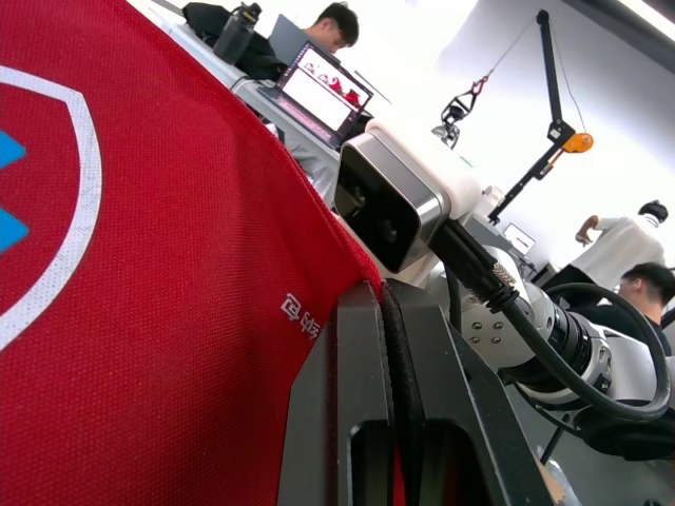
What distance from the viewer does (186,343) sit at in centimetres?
9.2

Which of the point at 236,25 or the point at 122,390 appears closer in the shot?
the point at 122,390

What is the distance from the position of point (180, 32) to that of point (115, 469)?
1217 millimetres

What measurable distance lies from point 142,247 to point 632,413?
197 mm

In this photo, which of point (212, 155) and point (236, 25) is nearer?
point (212, 155)

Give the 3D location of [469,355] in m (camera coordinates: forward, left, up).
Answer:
(0.071, -0.023, -0.018)

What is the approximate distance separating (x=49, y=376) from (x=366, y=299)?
62mm

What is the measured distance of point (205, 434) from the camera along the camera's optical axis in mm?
85

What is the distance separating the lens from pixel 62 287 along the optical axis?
85 mm

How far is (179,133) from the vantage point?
124 millimetres

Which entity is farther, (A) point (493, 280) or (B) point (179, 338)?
(A) point (493, 280)

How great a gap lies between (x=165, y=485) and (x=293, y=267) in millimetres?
60

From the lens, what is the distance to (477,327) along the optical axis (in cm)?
22.9

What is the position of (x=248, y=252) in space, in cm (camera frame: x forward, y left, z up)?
(11.4, 2.5, 0.0)

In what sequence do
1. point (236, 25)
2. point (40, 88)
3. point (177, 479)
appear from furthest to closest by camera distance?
point (236, 25) → point (40, 88) → point (177, 479)

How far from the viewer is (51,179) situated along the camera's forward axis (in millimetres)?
96

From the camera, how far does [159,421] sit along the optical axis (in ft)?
0.268

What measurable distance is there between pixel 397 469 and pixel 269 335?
1.91 inches

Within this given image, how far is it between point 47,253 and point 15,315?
14 millimetres

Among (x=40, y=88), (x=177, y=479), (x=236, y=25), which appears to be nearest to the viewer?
(x=177, y=479)

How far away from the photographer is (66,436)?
74 mm

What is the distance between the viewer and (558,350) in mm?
258

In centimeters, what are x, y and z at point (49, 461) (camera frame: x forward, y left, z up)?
(7.1, 5.0, -3.6)
